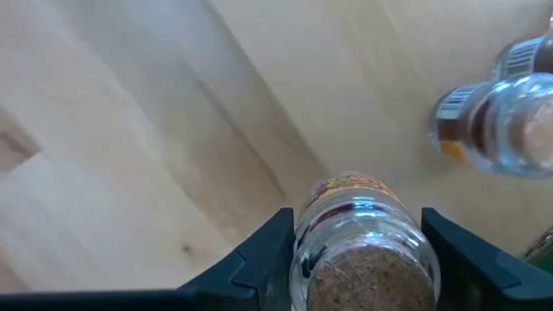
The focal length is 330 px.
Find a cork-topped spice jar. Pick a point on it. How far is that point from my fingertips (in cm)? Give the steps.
Where the fingertips would meet: at (357, 222), depth ≈ 10.9 cm
Cork-topped spice jar: at (363, 270), depth ≈ 7.0 cm
Forward = object depth - fingertip depth = 7.0 - 10.9 = -3.9 cm
Right of the fingertips ≈ -0.3 cm
Down from the fingertips ≈ 0.4 cm
Straight-line distance = √(forward² + right² + down²) = √((-3.9)² + (-0.3)² + 0.4²) = 3.9 cm
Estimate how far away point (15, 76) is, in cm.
16.9
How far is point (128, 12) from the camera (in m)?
0.174
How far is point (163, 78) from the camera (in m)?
0.181
